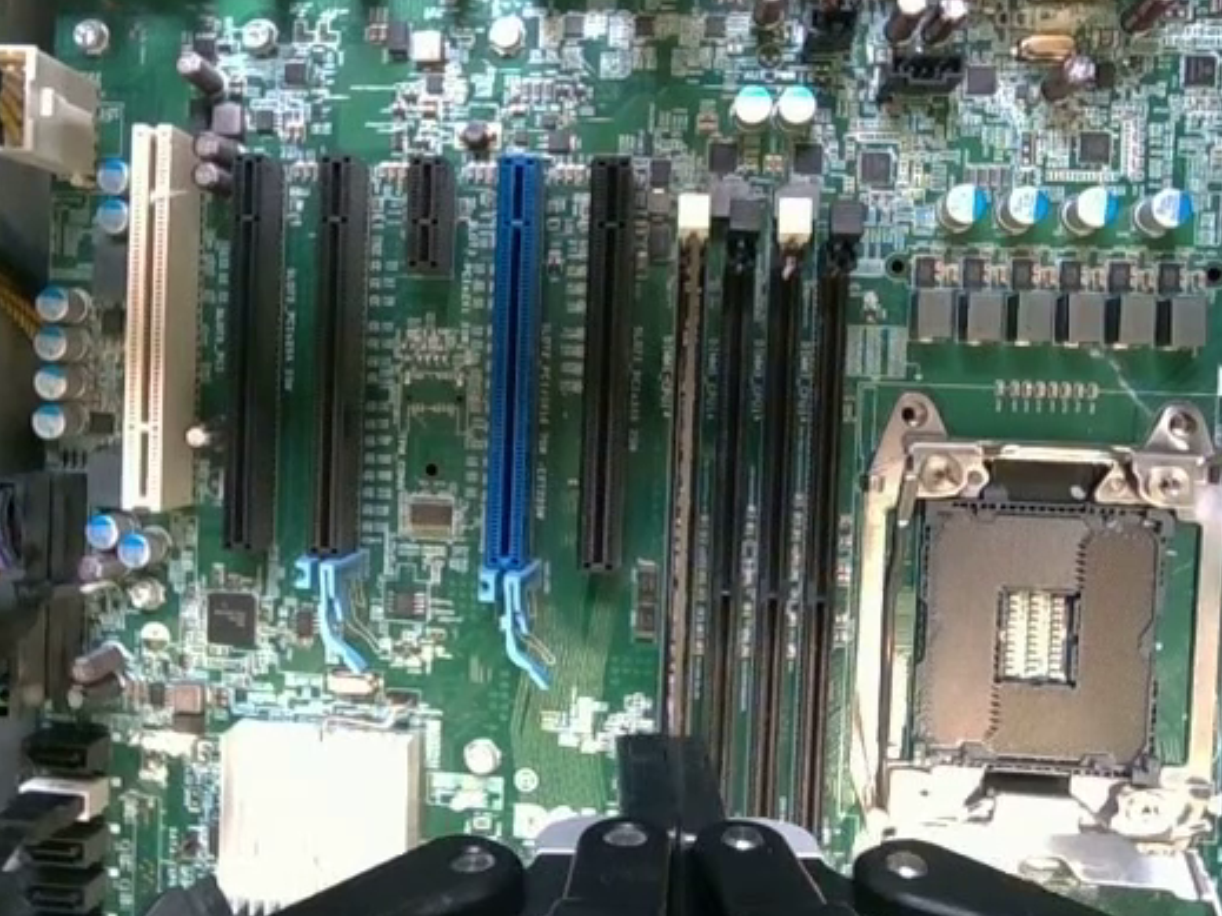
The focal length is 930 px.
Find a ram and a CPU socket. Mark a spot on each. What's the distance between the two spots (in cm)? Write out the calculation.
Ram: pixel (679, 495), depth ≈ 20.6 cm
CPU socket: pixel (1039, 625), depth ≈ 20.1 cm
Difference in the image plane ≈ 8.3 cm
Depth difference = 20.6 - 20.1 = 0.5 cm
Distance = √(difference in the image plane² + depth difference²) = √(8.3² + 0.5²) = 8.3 cm
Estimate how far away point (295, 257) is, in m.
0.216
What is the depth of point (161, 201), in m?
0.203
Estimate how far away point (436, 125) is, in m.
0.213
